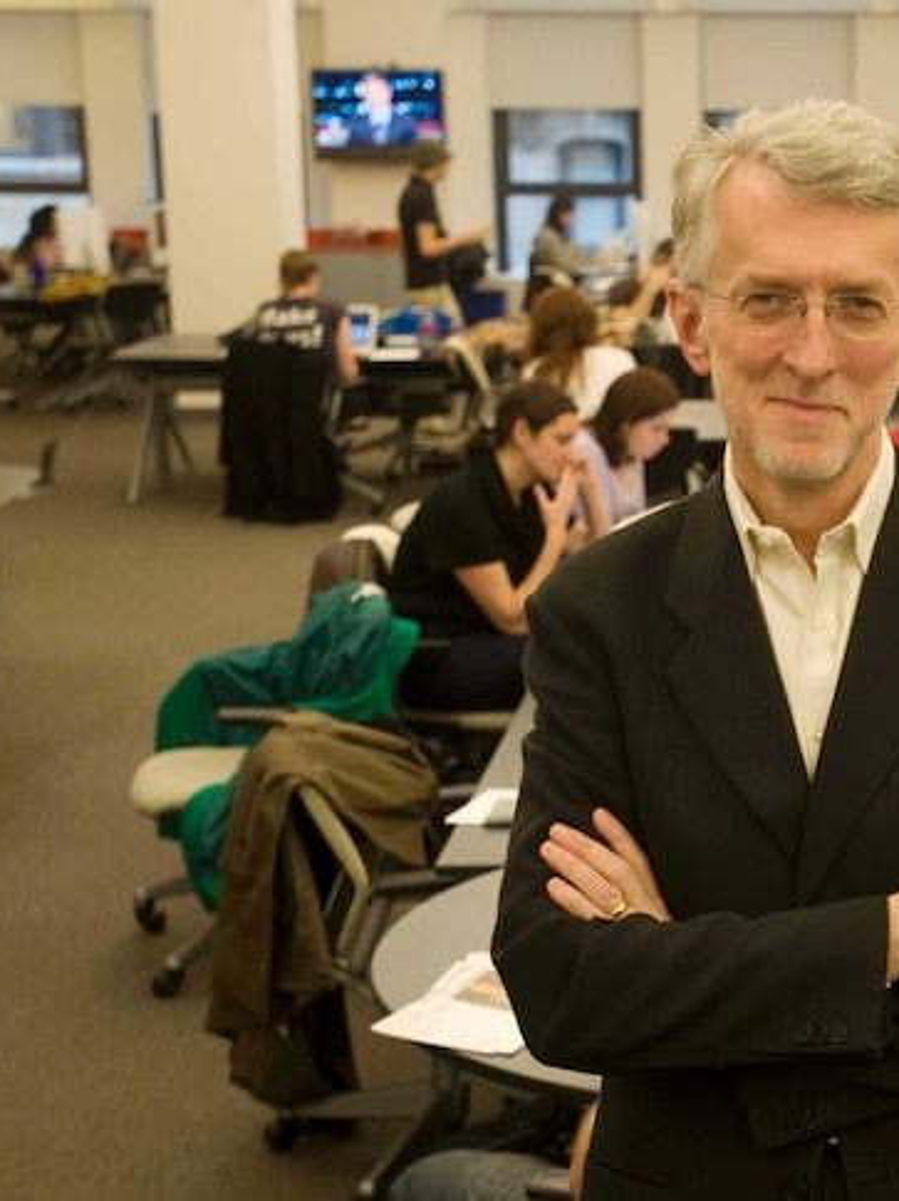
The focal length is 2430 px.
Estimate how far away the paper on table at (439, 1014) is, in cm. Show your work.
Endpoints: (371, 1028), (519, 1028)
Physical size ≈ 20.8 cm
Size in pixels = 519 - 371 = 148 px
Depth = focal length × physical size / size in pixels = 2430 × 20.8 / 148 = 341.5 cm
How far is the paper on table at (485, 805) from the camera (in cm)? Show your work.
Endpoints: (444, 818), (512, 818)
Physical size ≈ 12.3 cm
Size in pixels = 512 - 444 = 68 px
Depth = focal length × physical size / size in pixels = 2430 × 12.3 / 68 = 439.5 cm
